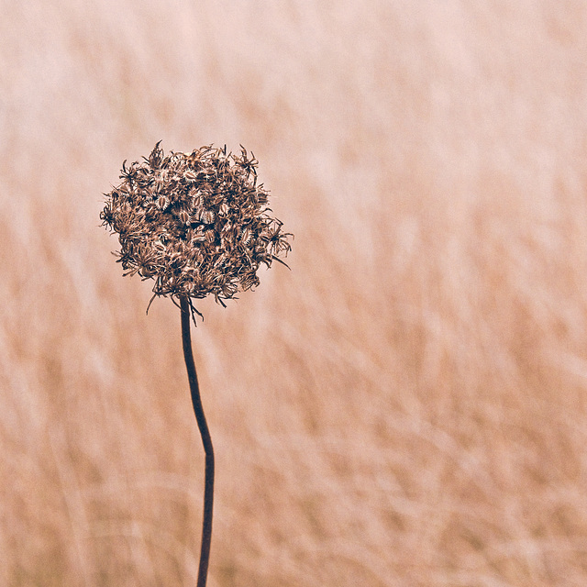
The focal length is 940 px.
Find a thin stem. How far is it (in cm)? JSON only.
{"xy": [204, 441], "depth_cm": 20.0}
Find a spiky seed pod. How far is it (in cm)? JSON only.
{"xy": [193, 222], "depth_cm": 21.7}
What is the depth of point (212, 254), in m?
0.210
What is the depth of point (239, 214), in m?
0.217
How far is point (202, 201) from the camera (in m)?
0.218
